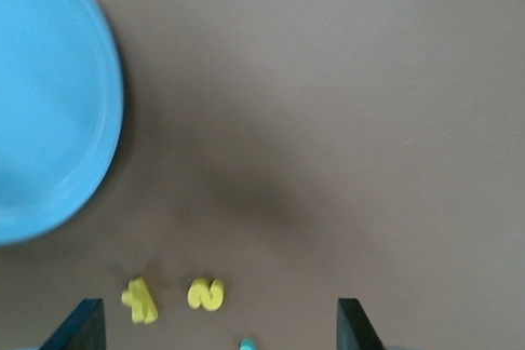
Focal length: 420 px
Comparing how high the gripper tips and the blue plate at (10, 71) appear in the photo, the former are lower.
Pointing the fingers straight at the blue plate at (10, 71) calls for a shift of 5.5 inches left and 4.1 inches up.
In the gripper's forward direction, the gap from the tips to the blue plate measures 4.3 inches.
